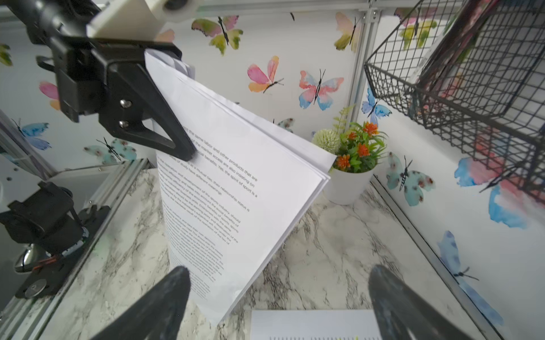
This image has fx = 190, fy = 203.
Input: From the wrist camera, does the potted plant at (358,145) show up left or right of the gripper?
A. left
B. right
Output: B. right
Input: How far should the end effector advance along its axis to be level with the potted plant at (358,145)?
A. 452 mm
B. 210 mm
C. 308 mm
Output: C. 308 mm
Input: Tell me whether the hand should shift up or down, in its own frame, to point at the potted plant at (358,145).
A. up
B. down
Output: B. down
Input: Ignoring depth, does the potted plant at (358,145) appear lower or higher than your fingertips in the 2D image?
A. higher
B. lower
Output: A. higher
